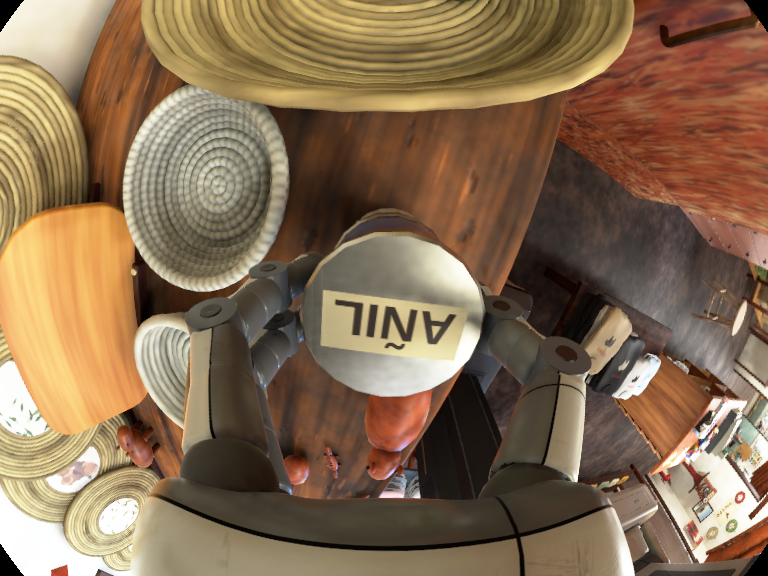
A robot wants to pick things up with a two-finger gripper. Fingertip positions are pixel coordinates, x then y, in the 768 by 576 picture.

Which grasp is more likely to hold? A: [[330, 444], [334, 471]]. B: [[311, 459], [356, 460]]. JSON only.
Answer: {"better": "B", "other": "too_narrow"}

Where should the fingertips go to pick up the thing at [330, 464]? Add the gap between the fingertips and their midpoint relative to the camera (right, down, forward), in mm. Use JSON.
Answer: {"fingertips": [[320, 460], [348, 459]], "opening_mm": 38, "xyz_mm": [-62, 215, 298]}

